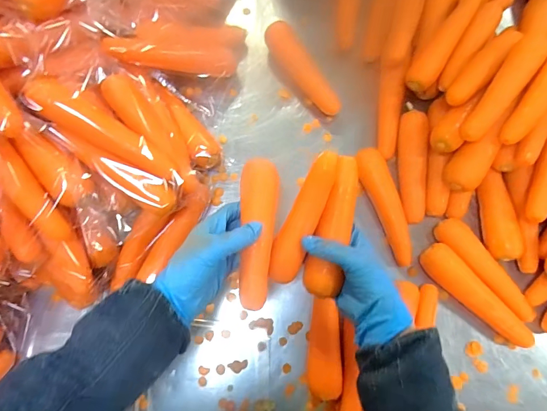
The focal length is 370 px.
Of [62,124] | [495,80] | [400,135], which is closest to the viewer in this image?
[62,124]

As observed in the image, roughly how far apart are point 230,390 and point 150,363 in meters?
0.199

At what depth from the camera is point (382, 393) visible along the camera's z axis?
358 mm

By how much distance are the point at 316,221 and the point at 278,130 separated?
0.226 m

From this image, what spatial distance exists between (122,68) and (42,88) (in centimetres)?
10.8

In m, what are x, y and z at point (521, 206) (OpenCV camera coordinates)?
(0.354, 0.002, 0.536)

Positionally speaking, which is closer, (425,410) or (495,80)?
(425,410)

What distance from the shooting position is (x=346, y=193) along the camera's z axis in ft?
1.398

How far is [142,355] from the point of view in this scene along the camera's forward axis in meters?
0.333

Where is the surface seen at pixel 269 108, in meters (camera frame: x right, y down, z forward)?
(-0.006, -0.161, 0.619)

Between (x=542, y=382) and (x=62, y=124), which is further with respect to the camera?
(x=542, y=382)

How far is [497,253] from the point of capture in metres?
0.516

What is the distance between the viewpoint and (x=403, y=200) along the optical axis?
1.793 ft

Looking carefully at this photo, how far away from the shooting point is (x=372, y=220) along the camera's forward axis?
1.890ft

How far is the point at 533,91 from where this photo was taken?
0.493 metres

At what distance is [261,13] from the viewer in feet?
2.165

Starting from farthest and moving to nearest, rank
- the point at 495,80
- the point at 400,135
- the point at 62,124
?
the point at 400,135
the point at 495,80
the point at 62,124

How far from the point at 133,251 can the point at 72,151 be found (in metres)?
0.153

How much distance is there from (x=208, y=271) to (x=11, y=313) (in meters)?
0.330

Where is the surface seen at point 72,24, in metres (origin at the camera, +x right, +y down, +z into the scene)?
(-0.238, -0.214, 0.444)

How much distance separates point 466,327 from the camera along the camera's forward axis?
1.690 feet

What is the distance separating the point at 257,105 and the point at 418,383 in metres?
0.453

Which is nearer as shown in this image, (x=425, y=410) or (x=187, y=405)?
(x=425, y=410)
